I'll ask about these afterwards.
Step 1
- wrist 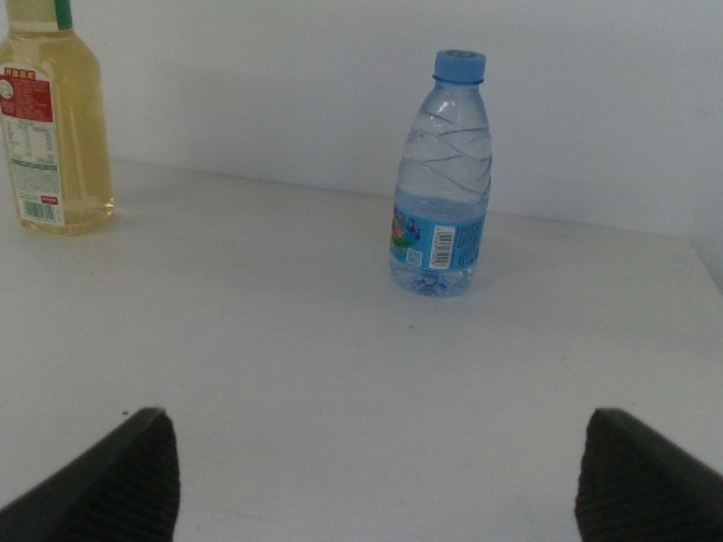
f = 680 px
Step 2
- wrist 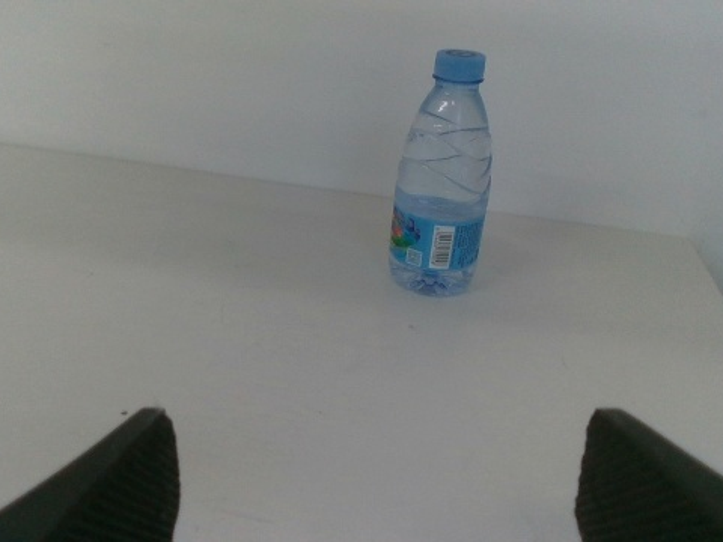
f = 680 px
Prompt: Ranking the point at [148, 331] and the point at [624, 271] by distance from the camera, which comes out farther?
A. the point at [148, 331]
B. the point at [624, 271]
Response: B. the point at [624, 271]

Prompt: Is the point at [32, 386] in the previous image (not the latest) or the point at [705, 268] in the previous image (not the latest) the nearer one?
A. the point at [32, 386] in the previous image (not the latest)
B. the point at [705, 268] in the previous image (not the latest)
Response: A. the point at [32, 386] in the previous image (not the latest)

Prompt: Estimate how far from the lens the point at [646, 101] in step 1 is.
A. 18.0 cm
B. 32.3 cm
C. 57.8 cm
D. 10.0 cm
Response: C. 57.8 cm

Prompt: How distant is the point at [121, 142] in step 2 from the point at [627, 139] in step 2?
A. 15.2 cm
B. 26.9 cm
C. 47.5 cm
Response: C. 47.5 cm

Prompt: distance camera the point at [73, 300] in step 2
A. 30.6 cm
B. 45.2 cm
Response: B. 45.2 cm

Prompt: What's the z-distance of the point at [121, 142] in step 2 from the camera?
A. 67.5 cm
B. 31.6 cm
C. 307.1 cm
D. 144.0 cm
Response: A. 67.5 cm

